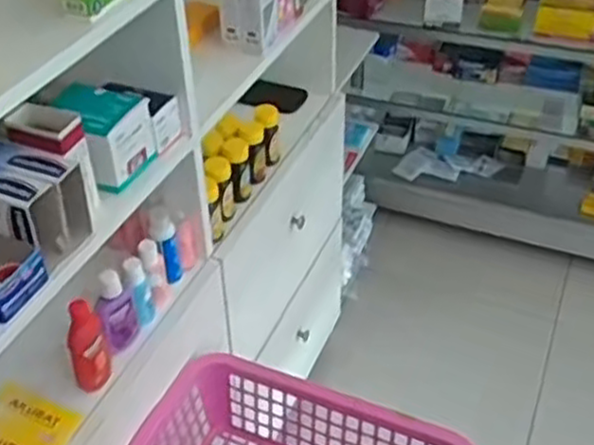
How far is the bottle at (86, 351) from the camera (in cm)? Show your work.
Edge pixels: (76, 298), (98, 390)
Actual span ≈ 11.3 cm
Span in the image = √((98 − 76)² + (390 − 298)²) = 95 px
Focal length ≈ 750 px
Distance from the camera = focal length × actual span / span in the image = 750 × 11.3 / 95 = 89.2 cm
